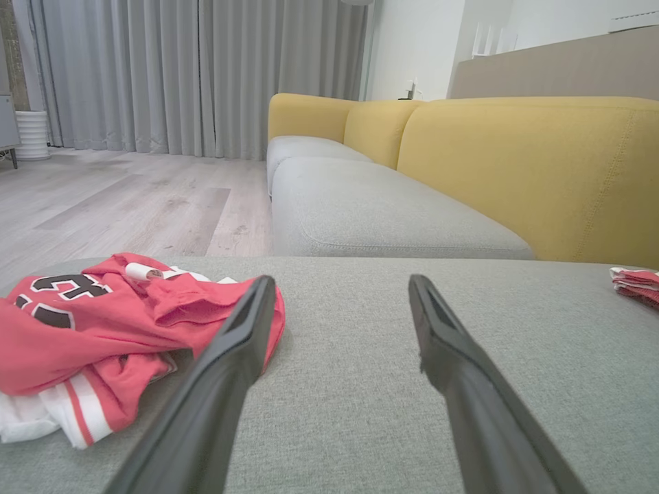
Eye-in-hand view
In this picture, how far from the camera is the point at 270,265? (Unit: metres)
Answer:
About 0.433m from the camera.
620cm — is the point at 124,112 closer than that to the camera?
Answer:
yes
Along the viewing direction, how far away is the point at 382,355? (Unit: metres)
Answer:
About 0.270m from the camera.
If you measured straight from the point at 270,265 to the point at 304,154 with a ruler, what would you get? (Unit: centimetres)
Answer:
My estimate is 134.1cm.
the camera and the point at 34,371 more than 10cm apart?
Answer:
yes
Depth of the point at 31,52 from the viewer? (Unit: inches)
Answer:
It's about 113.0in away.
